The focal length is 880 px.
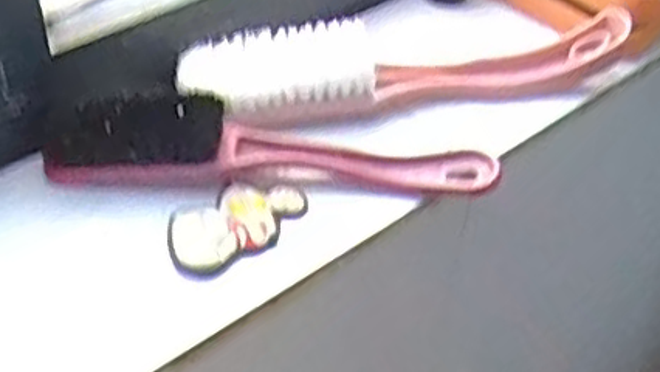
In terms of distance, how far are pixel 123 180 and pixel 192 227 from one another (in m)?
0.040

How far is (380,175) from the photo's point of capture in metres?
0.398

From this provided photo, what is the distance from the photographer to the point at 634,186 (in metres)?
1.151

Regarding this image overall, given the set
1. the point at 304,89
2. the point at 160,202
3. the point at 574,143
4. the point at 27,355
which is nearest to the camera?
the point at 27,355

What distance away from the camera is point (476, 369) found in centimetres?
125.0

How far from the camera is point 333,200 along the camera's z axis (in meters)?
0.389

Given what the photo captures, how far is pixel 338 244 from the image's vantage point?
381 millimetres

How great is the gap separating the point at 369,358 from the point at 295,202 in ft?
2.874

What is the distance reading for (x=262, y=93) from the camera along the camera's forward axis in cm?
41.6

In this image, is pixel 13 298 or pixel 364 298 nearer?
pixel 13 298

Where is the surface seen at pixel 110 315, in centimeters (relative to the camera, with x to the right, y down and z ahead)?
(-8.6, 5.1, 35.0)

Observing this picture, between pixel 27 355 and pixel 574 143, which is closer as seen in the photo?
pixel 27 355

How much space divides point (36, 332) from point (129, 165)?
8.0cm

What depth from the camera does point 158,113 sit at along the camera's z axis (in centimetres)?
37.4

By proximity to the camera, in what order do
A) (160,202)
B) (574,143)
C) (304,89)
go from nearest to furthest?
(160,202)
(304,89)
(574,143)

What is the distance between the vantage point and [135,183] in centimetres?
38.2

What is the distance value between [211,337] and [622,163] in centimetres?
91.8

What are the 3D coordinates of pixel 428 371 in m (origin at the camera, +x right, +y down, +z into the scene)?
(0.139, 0.261, 1.241)

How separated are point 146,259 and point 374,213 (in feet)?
0.331

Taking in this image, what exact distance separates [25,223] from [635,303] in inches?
41.41

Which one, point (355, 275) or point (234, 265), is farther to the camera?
point (355, 275)

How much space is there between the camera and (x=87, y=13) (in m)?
0.405

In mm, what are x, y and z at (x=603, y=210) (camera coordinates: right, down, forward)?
(375, 33, 1199)
